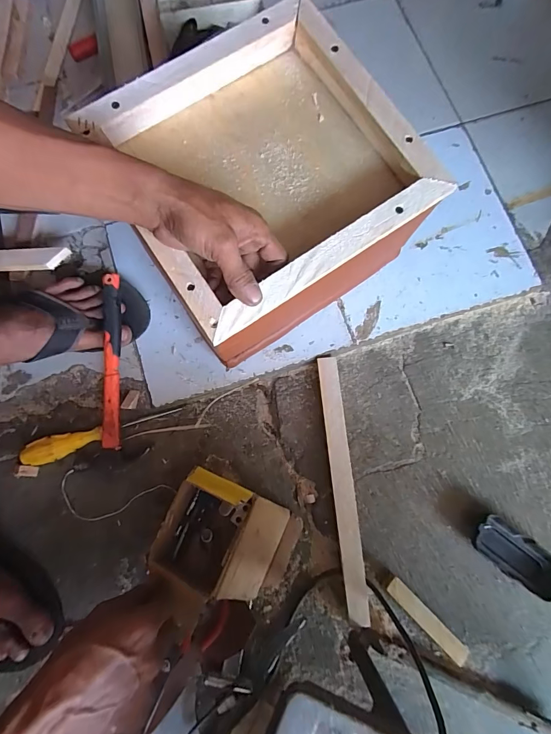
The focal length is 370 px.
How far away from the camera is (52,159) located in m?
0.268

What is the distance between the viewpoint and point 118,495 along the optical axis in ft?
1.568

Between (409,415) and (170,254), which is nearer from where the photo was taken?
(170,254)

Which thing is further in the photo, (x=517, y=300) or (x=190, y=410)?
(x=517, y=300)

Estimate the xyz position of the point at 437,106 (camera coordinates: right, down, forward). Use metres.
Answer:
(0.269, -0.439, 0.629)

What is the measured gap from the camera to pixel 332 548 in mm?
473

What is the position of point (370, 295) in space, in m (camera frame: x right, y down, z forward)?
(0.135, -0.104, 0.543)

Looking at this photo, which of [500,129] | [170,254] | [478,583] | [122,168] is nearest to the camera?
[122,168]

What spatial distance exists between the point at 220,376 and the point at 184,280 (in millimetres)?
192

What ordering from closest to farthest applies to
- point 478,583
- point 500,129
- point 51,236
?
point 478,583 → point 51,236 → point 500,129

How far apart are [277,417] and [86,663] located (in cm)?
32.2

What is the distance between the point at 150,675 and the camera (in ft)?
0.980

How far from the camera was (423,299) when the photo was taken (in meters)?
0.550

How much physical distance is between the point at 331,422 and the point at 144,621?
301 millimetres

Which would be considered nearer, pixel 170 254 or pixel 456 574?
pixel 170 254

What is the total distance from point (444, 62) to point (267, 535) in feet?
2.690

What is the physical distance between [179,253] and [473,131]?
0.581 meters

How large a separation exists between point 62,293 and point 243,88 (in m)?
0.341

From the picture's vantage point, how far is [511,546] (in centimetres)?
48.5

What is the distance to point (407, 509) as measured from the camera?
0.494m

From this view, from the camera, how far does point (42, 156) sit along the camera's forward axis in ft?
0.869

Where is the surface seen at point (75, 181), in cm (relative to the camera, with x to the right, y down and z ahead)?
(-16.1, -14.9, 28.3)

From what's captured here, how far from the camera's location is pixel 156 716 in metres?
0.413
